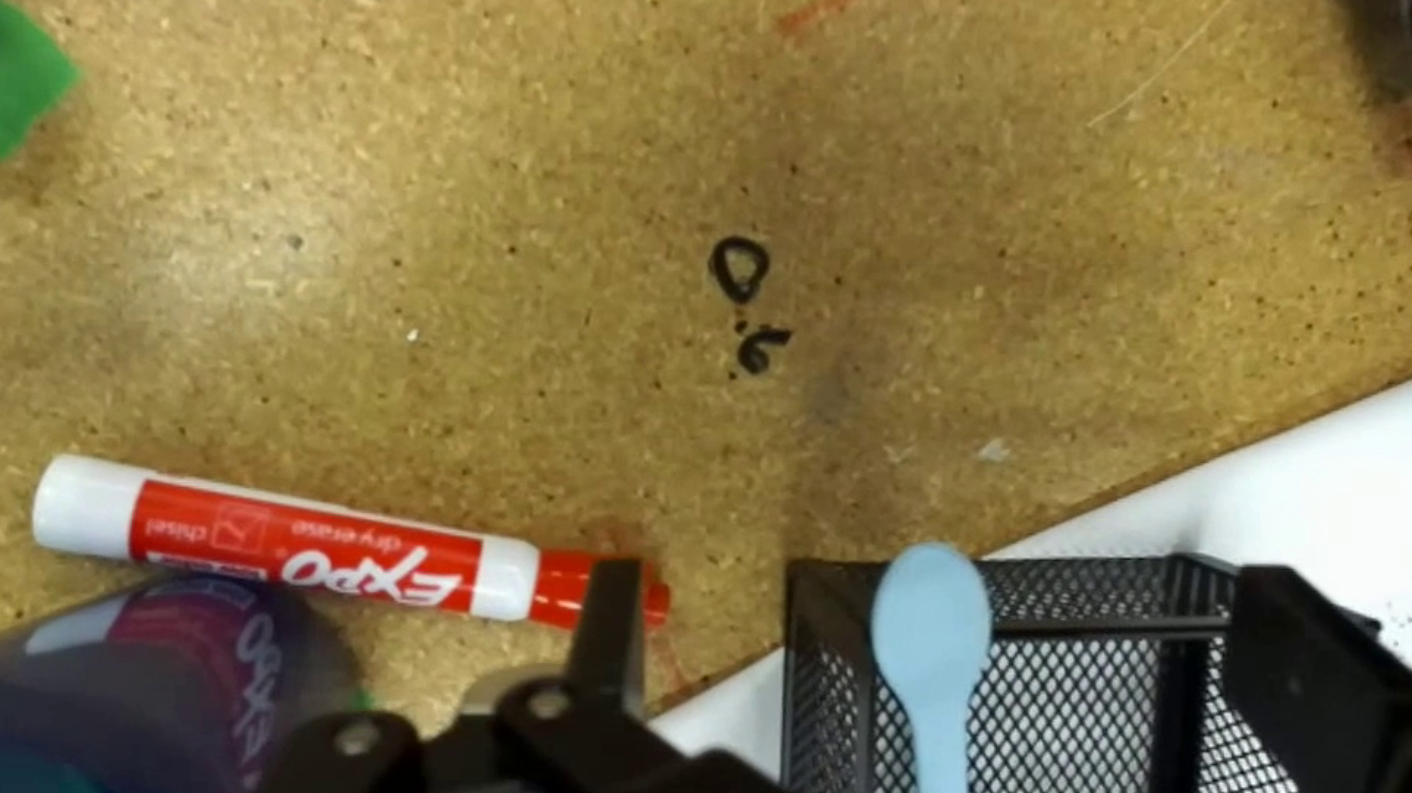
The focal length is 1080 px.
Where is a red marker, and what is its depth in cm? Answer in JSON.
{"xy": [318, 540], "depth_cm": 20.2}
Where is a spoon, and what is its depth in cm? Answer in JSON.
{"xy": [930, 639], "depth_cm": 16.1}
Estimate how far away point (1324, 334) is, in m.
0.258
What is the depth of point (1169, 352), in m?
0.251
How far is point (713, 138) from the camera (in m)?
0.223
